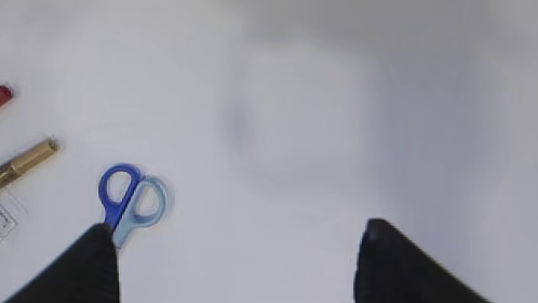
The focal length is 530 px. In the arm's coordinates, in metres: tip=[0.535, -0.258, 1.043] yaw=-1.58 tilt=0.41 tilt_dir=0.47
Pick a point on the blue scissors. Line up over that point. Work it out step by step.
Blue scissors: pixel (122, 215)
Where the gripper would land: (297, 137)
Gap right in the image ≈ -0.125 m
Gap up in the image ≈ -0.057 m
Image right, in the arm's axes = (cos(yaw), sin(yaw)) = (cos(-1.58), sin(-1.58)) = (-0.009, -1.000)
Image up, in the arm's axes = (-sin(yaw), cos(yaw)) = (1.000, -0.009)
Move = gap right * image right + gap up * image up = -0.125 * (-0.009, -1.000) + (-0.057) * (1.000, -0.009) = (-0.056, 0.126) m
New position = tip + move = (0.535, -0.258) + (-0.056, 0.126) = (0.479, -0.132) m
Length of the move = sqrt((-0.056)^2 + 0.126^2) = 0.138 m
Lined up before the move (within 0.02 m)? 0.138 >= 0.02, so no
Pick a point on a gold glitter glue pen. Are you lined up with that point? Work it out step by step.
Gold glitter glue pen: pixel (31, 158)
Where the gripper would land: (297, 137)
Gap right in the image ≈ -0.193 m
Gap up in the image ≈ -0.017 m
Image right, in the arm's axes = (cos(yaw), sin(yaw)) = (cos(-1.58), sin(-1.58)) = (-0.009, -1.000)
Image up, in the arm's axes = (-sin(yaw), cos(yaw)) = (1.000, -0.009)
Move = gap right * image right + gap up * image up = -0.193 * (-0.009, -1.000) + (-0.017) * (1.000, -0.009) = (-0.015, 0.193) m
New position = tip + move = (0.535, -0.258) + (-0.015, 0.193) = (0.520, -0.065) m
Length of the move = sqrt((-0.015)^2 + 0.193^2) = 0.194 m
Lined up (within 0.02 m)? 0.194 >= 0.02, so no
